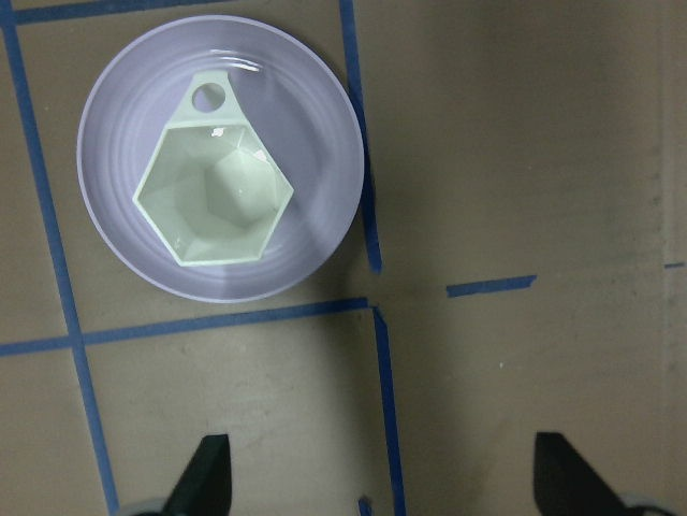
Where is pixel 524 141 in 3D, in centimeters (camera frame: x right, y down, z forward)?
(13.7, -9.2, 38.5)

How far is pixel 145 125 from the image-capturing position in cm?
36.0

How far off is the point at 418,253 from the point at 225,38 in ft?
0.690

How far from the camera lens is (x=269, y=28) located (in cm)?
33.9

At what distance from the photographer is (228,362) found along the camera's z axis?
1.320ft

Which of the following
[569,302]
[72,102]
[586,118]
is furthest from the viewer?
[569,302]

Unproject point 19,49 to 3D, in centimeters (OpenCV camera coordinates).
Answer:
(-23.2, -14.9, 35.2)

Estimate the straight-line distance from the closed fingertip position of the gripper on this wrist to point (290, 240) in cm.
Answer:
23.9

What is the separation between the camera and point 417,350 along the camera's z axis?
0.410m

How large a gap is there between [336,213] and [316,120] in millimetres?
69

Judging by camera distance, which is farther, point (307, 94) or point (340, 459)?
point (340, 459)

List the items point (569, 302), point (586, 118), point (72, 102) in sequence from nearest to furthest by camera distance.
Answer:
point (72, 102) → point (586, 118) → point (569, 302)

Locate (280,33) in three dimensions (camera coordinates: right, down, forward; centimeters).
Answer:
(-4.5, -15.4, 33.8)

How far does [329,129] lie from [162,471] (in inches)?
12.24

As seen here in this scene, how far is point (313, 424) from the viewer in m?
0.416

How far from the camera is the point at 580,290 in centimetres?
40.9

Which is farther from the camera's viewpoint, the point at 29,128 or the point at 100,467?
the point at 100,467

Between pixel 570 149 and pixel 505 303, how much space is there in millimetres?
131

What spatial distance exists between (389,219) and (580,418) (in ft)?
0.793

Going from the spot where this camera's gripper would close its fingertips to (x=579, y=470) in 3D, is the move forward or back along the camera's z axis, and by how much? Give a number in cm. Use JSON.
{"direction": "back", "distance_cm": 3.9}

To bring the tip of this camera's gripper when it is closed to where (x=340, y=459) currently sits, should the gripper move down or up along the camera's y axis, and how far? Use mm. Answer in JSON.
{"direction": "down", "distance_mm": 112}

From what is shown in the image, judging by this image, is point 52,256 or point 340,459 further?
point 340,459

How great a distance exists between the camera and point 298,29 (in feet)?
1.181

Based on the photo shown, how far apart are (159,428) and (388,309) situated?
0.695 feet

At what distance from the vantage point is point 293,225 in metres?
0.380

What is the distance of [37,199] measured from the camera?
371 mm

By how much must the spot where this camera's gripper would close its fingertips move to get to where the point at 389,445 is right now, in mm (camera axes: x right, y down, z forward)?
(24, 100, 263)
